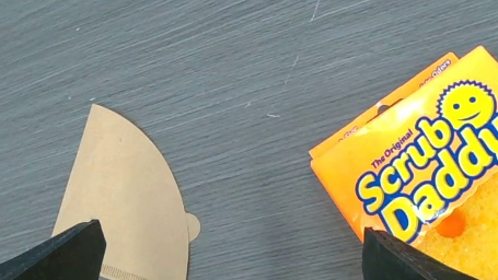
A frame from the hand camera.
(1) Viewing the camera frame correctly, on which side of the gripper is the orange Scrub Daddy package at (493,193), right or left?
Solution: right
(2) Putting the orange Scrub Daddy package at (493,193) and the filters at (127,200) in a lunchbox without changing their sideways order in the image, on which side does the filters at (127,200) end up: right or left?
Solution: left
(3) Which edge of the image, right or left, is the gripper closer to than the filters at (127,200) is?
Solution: right
